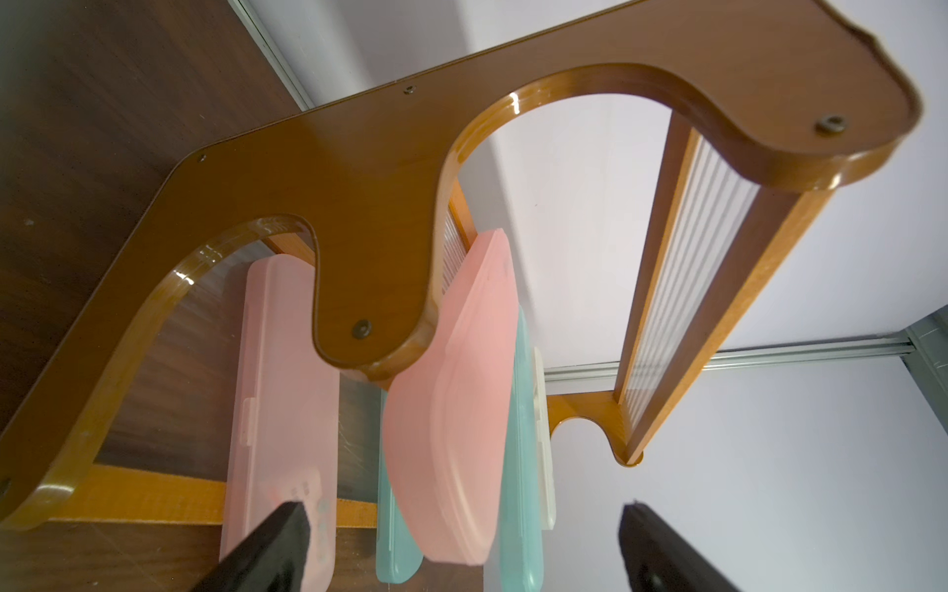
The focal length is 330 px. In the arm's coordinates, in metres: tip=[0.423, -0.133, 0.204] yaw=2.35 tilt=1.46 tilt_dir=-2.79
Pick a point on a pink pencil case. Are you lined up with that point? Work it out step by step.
Pink pencil case: at (284, 449)
Going straight down, the gripper lands at: (45, 537)
Error right in the picture ~ 0.070 m
Error up in the picture ~ 0.051 m
Picture right, in the arm's axes = (cos(yaw), sin(yaw)) = (cos(2.35), sin(2.35)) = (-0.703, 0.711)
Picture up, in the arm's axes = (-sin(yaw), cos(yaw)) = (-0.711, -0.703)
Move = error right * picture right + error up * picture up = 0.070 * (-0.703, 0.711) + 0.051 * (-0.711, -0.703) = (-0.085, 0.014) m
Goal = tip + move = (0.423, -0.133) + (-0.085, 0.014) = (0.338, -0.119) m
Length of the move = sqrt((-0.085)**2 + 0.014**2) = 0.086 m
Lined up (within 0.02 m)? 0.086 >= 0.02, so no
